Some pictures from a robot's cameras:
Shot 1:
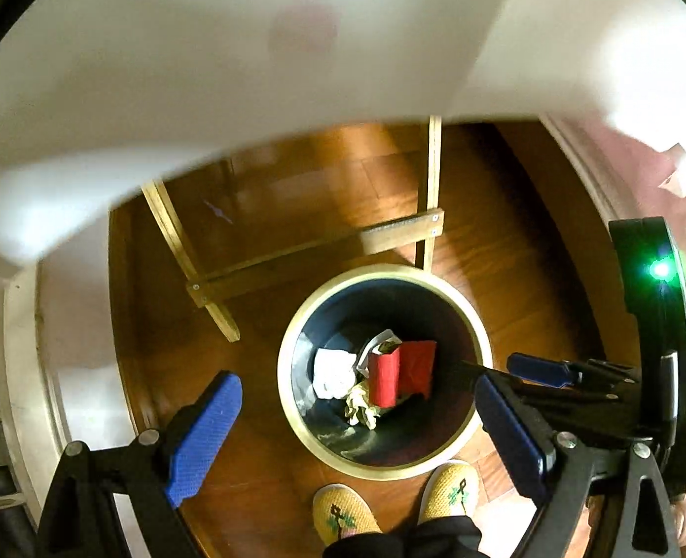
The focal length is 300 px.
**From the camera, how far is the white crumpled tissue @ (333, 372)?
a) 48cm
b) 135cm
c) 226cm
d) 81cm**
a) 48cm

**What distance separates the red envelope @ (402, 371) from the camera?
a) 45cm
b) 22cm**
a) 45cm

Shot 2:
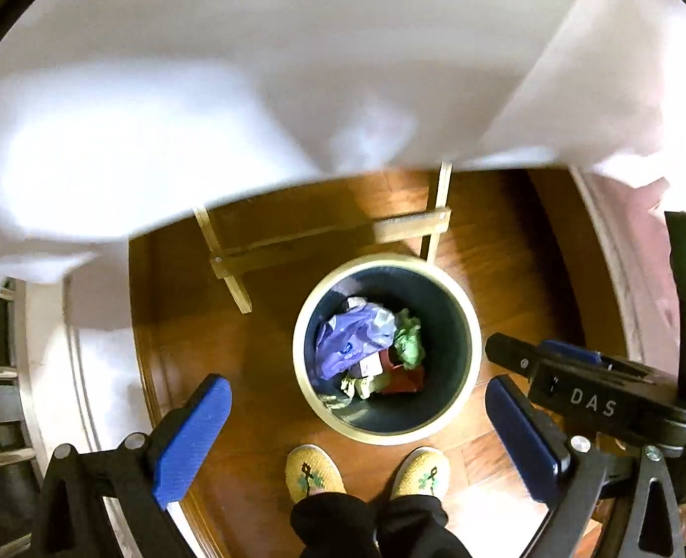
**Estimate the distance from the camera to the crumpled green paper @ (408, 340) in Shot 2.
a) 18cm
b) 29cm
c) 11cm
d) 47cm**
d) 47cm

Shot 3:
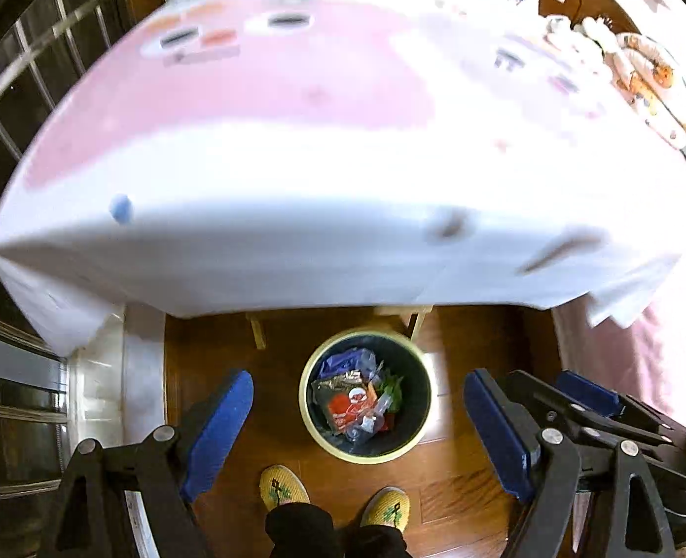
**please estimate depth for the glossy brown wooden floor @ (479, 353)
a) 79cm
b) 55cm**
a) 79cm

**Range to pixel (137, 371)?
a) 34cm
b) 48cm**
b) 48cm

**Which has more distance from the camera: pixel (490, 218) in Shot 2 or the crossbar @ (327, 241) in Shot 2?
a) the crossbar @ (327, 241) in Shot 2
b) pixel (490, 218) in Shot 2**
b) pixel (490, 218) in Shot 2

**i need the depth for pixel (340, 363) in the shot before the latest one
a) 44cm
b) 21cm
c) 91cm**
a) 44cm

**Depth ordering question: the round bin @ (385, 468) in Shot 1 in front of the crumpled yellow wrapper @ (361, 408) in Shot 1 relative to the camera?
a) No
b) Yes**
b) Yes

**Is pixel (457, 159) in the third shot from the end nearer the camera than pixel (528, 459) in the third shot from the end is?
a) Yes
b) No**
b) No

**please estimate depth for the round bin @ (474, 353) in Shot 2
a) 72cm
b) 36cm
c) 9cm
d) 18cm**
b) 36cm

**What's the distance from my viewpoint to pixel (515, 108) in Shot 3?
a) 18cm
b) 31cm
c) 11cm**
a) 18cm

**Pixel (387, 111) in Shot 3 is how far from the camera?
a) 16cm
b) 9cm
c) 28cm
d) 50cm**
a) 16cm

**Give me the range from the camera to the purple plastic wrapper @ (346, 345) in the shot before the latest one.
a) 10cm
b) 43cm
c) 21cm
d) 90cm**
b) 43cm

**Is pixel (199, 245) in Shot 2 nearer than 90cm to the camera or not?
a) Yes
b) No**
a) Yes

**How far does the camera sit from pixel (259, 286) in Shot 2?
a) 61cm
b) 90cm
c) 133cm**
a) 61cm

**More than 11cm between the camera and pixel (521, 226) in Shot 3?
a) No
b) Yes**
b) Yes

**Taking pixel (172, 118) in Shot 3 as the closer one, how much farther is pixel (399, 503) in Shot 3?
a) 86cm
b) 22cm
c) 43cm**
c) 43cm

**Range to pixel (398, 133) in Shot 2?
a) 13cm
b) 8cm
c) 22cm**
b) 8cm

